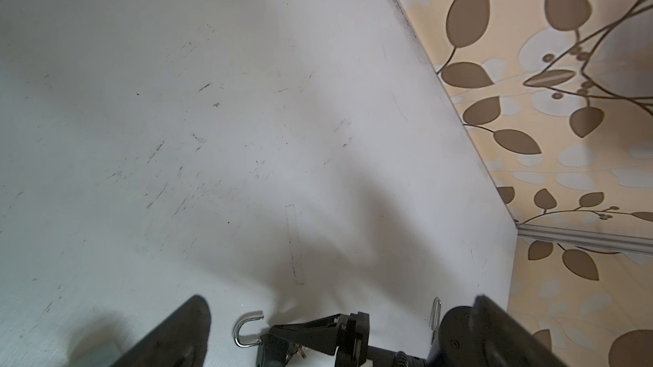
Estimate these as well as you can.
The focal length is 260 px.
How far ahead of the fingertips is the key at (291, 353), measured along the gripper's pointing direction, in cm? Answer in JSON.

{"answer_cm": 11.4}

Using the camera on the wrist, should the hand be nudged up or down to point right at the key at (291, 353)? Answer in JSON.

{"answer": "down"}

From the jaws, how far left or right is the key at (291, 353), in cm? Answer in JSON. Positive means right.

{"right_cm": -5.4}

